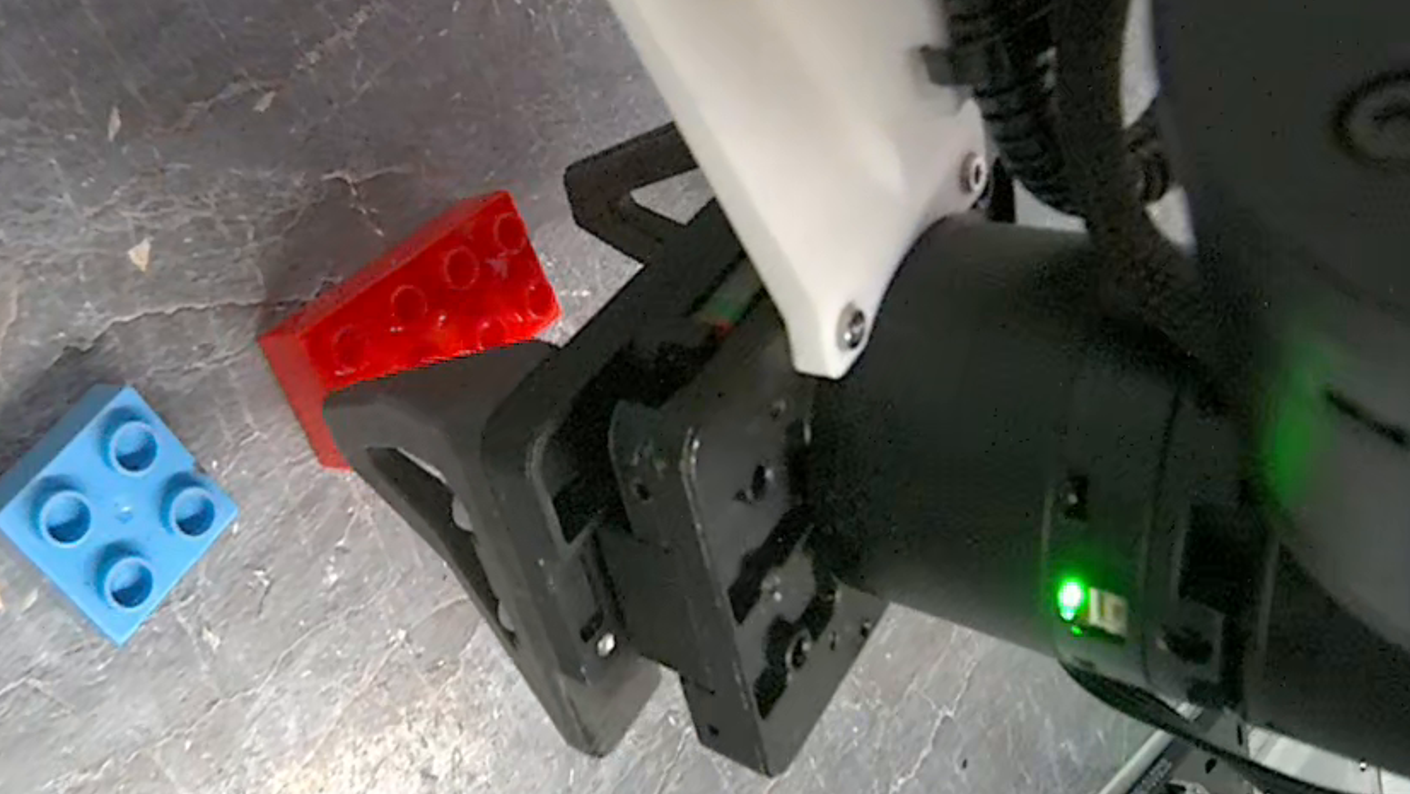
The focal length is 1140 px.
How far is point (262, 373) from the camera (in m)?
0.242
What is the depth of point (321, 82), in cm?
25.4
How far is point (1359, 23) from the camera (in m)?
0.076
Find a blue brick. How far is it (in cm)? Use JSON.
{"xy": [115, 516], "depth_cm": 20.3}
